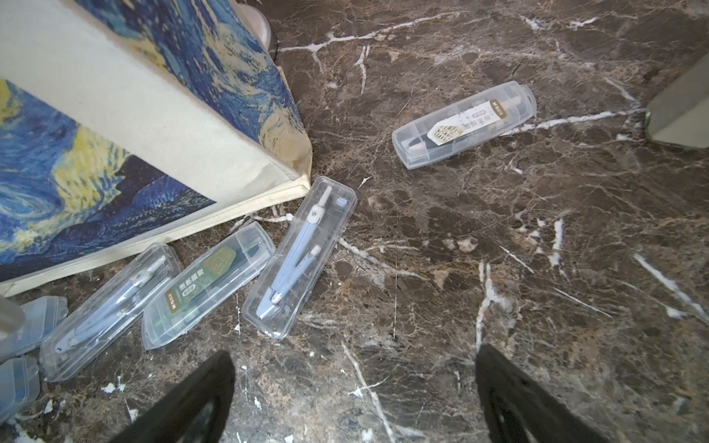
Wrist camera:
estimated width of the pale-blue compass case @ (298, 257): 47 millimeters.
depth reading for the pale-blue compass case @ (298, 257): 225 millimeters.
